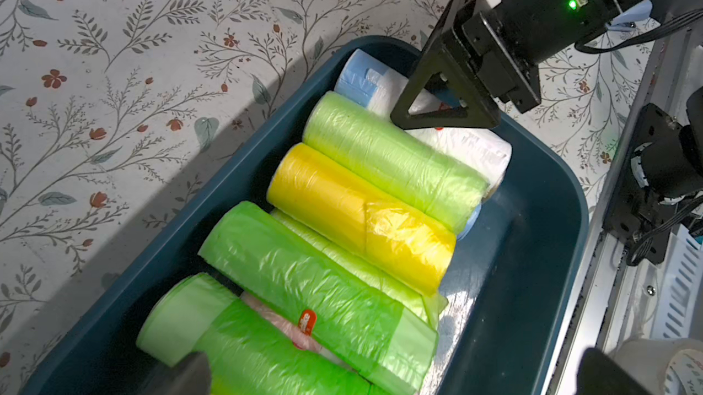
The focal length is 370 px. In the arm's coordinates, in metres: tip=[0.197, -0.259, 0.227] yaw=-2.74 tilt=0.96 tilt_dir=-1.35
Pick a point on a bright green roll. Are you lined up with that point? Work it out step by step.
Bright green roll: at (315, 377)
Going straight down, the gripper lands at: (330, 362)
Gap right in the image ≈ -0.009 m
Gap up in the image ≈ -0.006 m
Image right, in the arm's axes = (cos(yaw), sin(yaw)) = (cos(-2.74), sin(-2.74)) = (-0.920, -0.391)
Image up, in the arm's axes = (-sin(yaw), cos(yaw)) = (0.391, -0.920)
Move = gap right × image right + gap up × image up = -0.009 × (-0.920, -0.391) + (-0.006) × (0.391, -0.920) = (0.006, 0.009) m
Target = tip + move = (0.197, -0.259) + (0.006, 0.009) = (0.203, -0.250) m
Length of the move = √(0.006² + 0.009²) = 0.011 m
Lined up (within 0.02 m)? 0.011 < 0.02, so yes
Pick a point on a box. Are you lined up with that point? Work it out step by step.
Box: at (520, 286)
Going straight down, the gripper lands at: (330, 362)
Gap right in the image ≈ 0.164 m
Gap up in the image ≈ 0.053 m
Image right, in the arm's axes = (cos(yaw), sin(yaw)) = (cos(-2.74), sin(-2.74)) = (-0.920, -0.391)
Image up, in the arm's axes = (-sin(yaw), cos(yaw)) = (0.391, -0.920)
Move = gap right × image right + gap up × image up = 0.164 × (-0.920, -0.391) + 0.053 × (0.391, -0.920) = (-0.130, -0.113) m
Target = tip + move = (0.197, -0.259) + (-0.130, -0.113) = (0.067, -0.372) m
Length of the move = √((-0.130)² + (-0.113)²) = 0.172 m
Lined up (within 0.02 m)? 0.172 ≥ 0.02, so no
